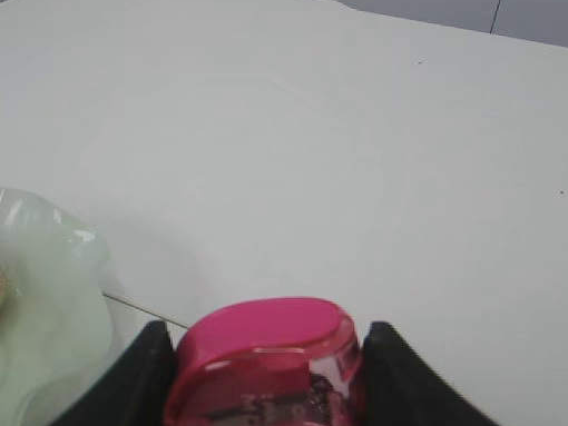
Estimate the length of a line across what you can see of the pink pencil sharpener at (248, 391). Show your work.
True span ~ 3.6 cm
Edge pixels: (171, 388), (356, 396)
Span in the image = sqrt((356 - 171)**2 + (396 - 388)**2) = 185 px
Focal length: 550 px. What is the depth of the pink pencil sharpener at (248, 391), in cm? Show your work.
Depth = focal length * true span / span in the image = 550 * 3.6 / 185 = 10.7 cm
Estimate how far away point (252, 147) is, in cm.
49.9
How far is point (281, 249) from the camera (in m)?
0.395
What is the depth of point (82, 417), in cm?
8.1
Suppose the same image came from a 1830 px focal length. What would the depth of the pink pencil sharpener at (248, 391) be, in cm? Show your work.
Depth = focal length * true span / span in the image = 1830 * 3.6 / 185 = 35.6 cm
